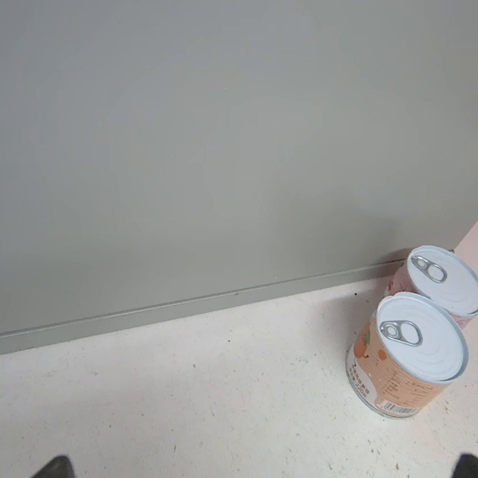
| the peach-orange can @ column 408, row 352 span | 95 mm |
